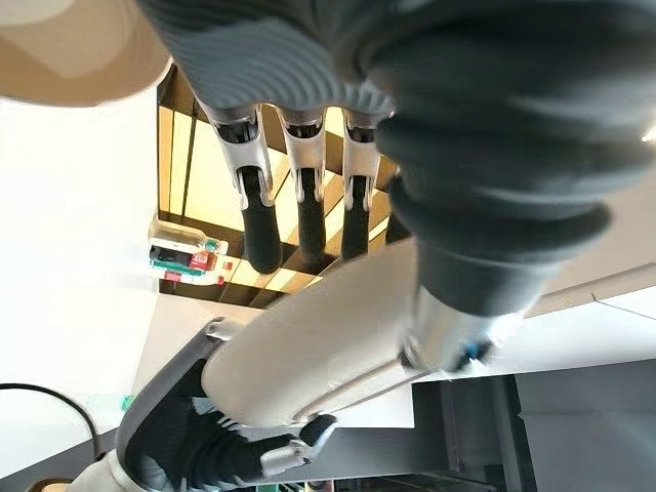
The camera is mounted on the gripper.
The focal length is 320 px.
The z-distance from the camera to the point at (374,114) is 11.2 centimetres.
The straight-line distance between the point at (440,172) and the point at (374,114) is 6.2 centimetres.
The point at (440,172) lies at roughly 6.1 centimetres from the camera.
From the lens, the point at (257,34) is about 6.5 centimetres away.
The depth at the point at (365,182) is 15.5 centimetres.
Ranking the point at (200,441) and the point at (517,267) by depth, the farther comes out as the point at (200,441).
The depth at the point at (619,288) is 53.7 centimetres.
